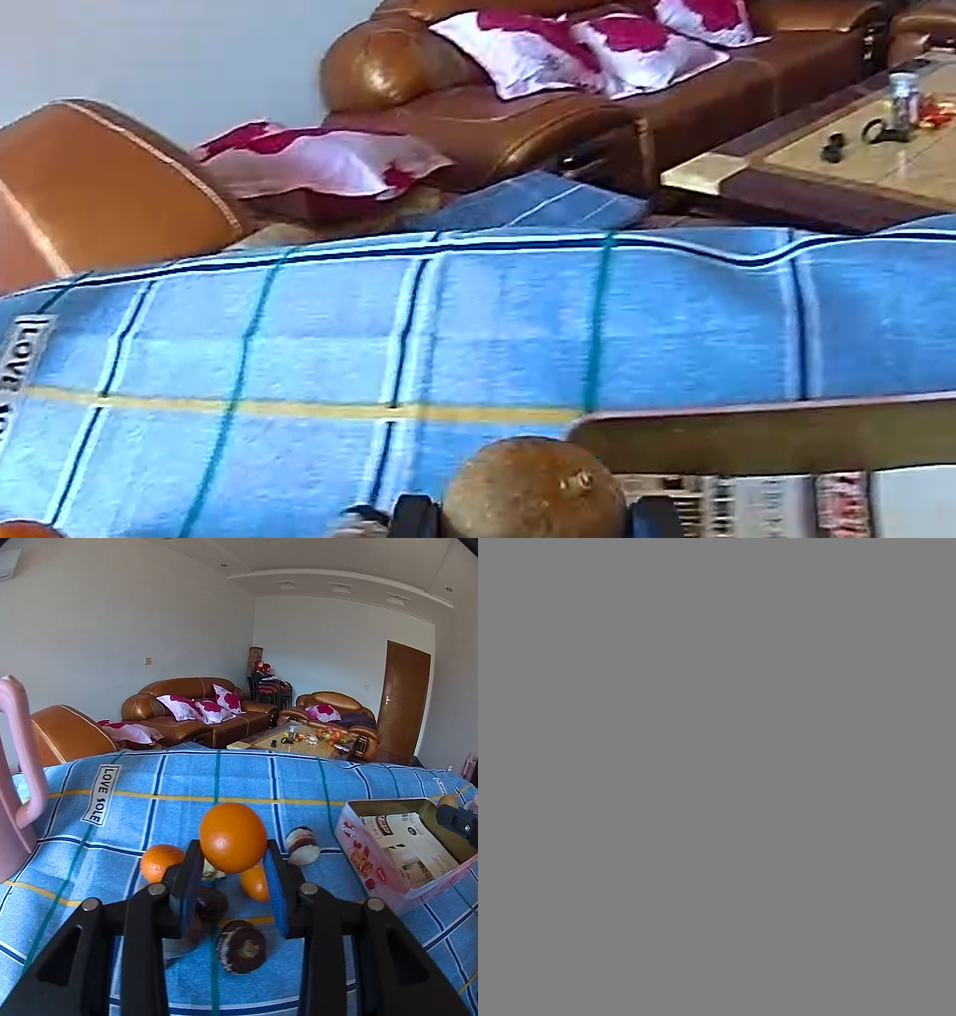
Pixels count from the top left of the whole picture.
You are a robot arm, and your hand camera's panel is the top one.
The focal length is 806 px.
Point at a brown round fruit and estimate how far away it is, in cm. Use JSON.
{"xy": [533, 516], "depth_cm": 11.3}
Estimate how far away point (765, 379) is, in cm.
27.8
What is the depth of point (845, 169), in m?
1.401
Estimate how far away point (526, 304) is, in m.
0.323
